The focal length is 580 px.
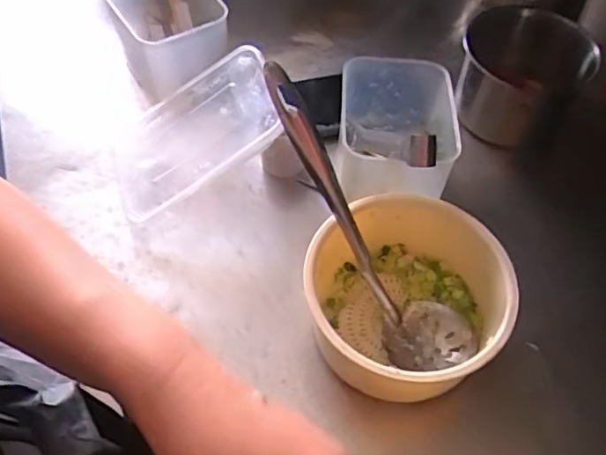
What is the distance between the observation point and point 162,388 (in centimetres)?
22.5

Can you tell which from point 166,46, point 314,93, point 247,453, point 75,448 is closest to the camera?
point 247,453

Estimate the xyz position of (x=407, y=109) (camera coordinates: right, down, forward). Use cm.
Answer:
(9.6, -10.9, 53.3)

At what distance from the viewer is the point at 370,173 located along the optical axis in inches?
17.93

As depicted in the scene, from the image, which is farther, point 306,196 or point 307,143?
point 306,196

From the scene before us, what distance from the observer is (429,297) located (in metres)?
0.46

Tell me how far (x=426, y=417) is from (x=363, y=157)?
7.67 inches

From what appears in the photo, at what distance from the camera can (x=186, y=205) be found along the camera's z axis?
0.52 metres

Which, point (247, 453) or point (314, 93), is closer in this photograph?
point (247, 453)

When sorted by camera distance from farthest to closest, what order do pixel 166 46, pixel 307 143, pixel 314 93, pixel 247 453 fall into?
pixel 314 93 > pixel 166 46 > pixel 307 143 > pixel 247 453

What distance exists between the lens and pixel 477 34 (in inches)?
22.26

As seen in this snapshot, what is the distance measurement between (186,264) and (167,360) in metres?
0.25

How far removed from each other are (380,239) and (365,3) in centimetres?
39.6

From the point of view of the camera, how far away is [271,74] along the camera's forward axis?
40.1 cm

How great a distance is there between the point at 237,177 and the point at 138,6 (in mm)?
211

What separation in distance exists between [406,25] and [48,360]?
1.737 ft

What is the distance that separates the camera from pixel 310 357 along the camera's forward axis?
0.43 m

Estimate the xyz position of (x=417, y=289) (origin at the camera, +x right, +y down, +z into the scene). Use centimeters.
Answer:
(9.1, 4.9, 46.4)

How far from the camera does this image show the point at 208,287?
0.47 meters

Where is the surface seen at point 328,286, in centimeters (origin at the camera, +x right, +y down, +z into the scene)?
(2.1, 4.7, 46.0)

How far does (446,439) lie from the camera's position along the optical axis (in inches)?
15.93

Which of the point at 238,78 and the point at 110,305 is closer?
the point at 110,305

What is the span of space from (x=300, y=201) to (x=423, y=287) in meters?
0.14
